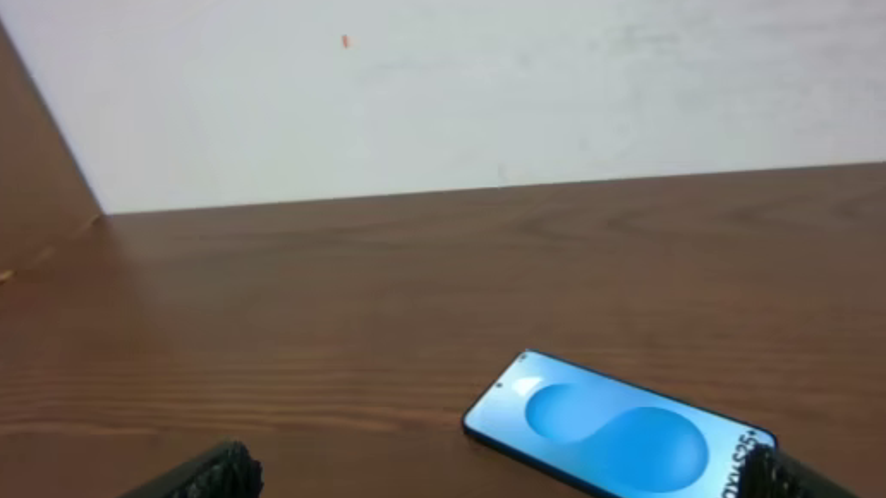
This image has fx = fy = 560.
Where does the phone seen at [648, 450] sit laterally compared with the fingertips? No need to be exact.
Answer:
right 3 in
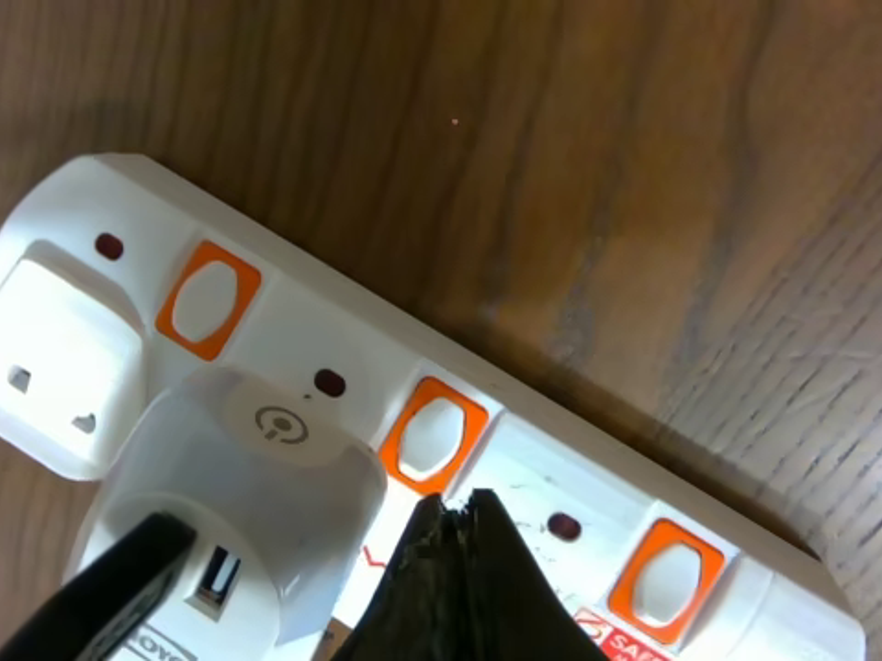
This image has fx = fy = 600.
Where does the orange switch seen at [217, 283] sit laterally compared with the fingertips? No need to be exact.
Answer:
left 2 in
